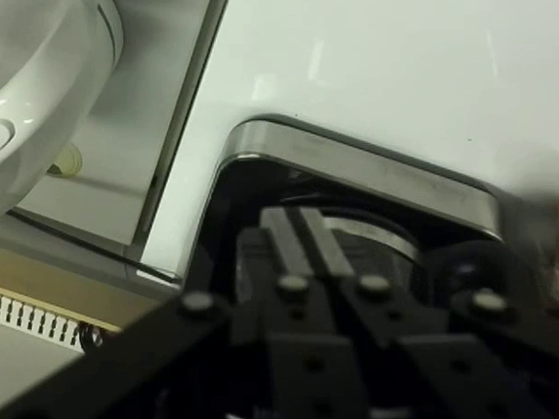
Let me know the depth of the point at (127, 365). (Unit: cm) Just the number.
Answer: 10.3
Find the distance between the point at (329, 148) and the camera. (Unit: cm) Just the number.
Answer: 47.1
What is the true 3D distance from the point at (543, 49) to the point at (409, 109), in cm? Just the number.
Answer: 8.5
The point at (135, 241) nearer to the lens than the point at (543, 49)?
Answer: No
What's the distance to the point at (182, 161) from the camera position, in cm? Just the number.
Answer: 53.8
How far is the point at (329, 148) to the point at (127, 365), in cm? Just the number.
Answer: 37.8
